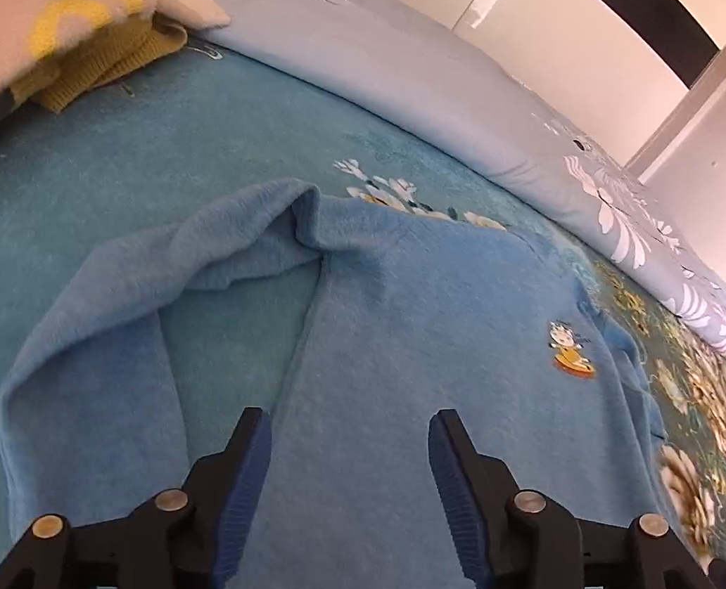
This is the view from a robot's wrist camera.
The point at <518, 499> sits 75 mm from the camera.
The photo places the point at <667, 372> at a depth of 488 mm.
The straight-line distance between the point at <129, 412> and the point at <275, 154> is 256 mm.
